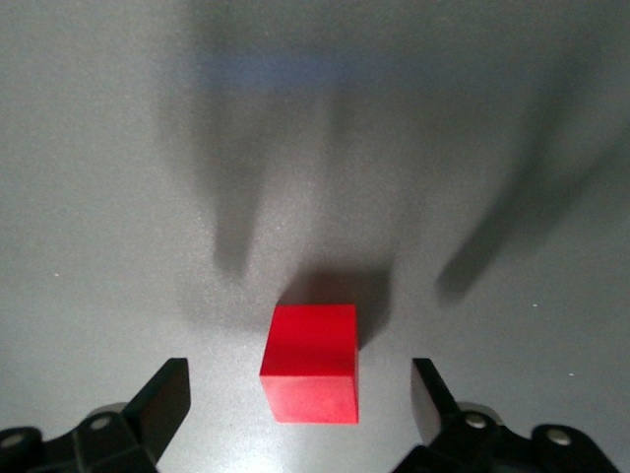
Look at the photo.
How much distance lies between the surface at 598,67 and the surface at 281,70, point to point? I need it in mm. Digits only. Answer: 84
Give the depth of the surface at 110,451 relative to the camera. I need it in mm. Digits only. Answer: 90
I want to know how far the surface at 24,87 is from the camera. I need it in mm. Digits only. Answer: 113
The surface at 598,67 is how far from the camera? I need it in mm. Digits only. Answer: 98
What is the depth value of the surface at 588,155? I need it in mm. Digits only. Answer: 112
